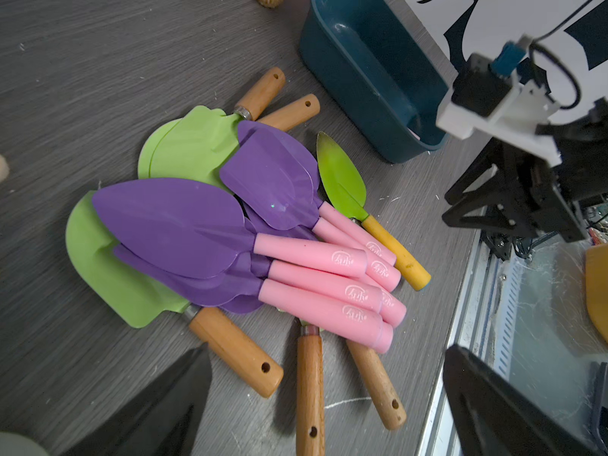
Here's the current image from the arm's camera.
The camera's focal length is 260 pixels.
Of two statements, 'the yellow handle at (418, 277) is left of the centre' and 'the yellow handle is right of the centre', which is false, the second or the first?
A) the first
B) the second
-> A)
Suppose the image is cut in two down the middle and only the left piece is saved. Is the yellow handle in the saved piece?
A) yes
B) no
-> B)
